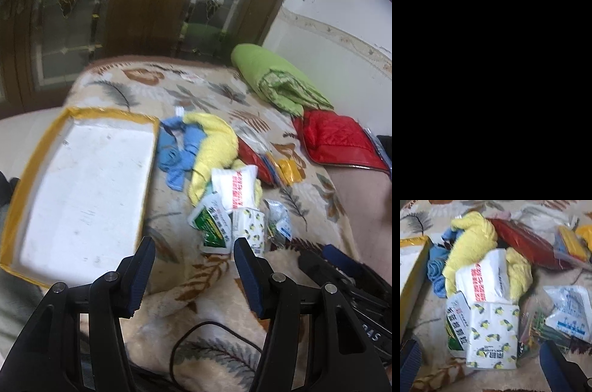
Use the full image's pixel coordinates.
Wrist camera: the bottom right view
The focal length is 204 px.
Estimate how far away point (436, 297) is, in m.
0.325
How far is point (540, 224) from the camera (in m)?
0.354
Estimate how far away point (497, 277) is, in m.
0.238
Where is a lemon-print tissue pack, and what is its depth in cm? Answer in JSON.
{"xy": [494, 336], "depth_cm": 20.7}
